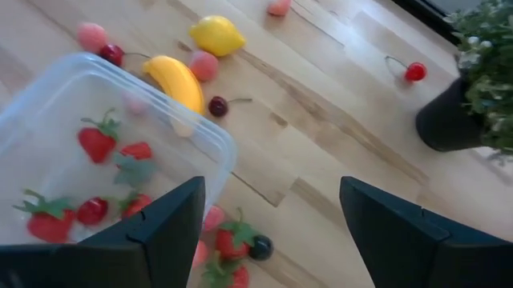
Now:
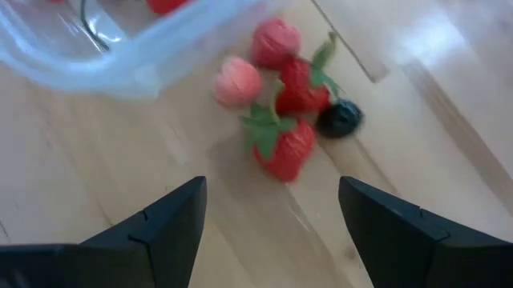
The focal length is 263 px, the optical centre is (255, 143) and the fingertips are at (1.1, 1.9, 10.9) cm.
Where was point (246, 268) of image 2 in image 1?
out of view
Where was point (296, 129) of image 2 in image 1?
[235, 278]
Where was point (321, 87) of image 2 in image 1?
[241, 244]
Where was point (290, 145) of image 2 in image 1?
out of view
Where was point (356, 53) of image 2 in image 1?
[259, 191]
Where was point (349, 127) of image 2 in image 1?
[267, 254]
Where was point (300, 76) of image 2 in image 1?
[228, 242]
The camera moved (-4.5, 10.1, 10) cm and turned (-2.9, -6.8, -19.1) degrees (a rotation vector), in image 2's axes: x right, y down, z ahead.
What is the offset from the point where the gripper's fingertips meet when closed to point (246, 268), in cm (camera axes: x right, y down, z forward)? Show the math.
Match in image 1: out of view, so can't triangulate
Estimated depth ≈ 13.6 cm
Right of the camera = (x - centre x) * depth / focal length = (246 - 255) * 13.6 / 263 = -0.5 cm
Down from the camera = (y - centre y) * depth / focal length = (268 - 143) * 13.6 / 263 = 6.5 cm
Offset = (right, down, depth) - fingertips = (-0.5, 6.5, 13.6) - (1.1, 1.9, 10.9) = (-1.6, 4.6, 2.7) cm
Between the fingers? no
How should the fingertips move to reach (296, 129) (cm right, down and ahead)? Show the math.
Match in image 1: (235, 278)
Lens distortion: small
Without the rotation = (235, 278) rotated by (2.9, 6.8, 19.1) degrees = (226, 252)
Shift in y = 252 - 129 = 123 px
Pixels from centre = 252 - 143 = 109 px
Depth = (focal length * move down - pixels from centre * move ahead) / shift = (263 * 10.1 - 109 * 10) / 123 = (2656.3 - 1090) / 123 = 1566.3 / 123 = 12.7 cm
Right of the camera = (x - centre x) * depth / focal length = (296 - 255) * 12.7 / 263 = 2.0 cm
Down from the camera = (y - centre y) * depth / focal length = (129 - 143) * 12.7 / 263 = -0.7 cm
Offset = (right, down, depth) - fingertips = (2.0, -0.7, 12.7) - (1.1, 1.9, 10.9) = (0.9, -2.6, 1.8) cm
Between the fingers? no
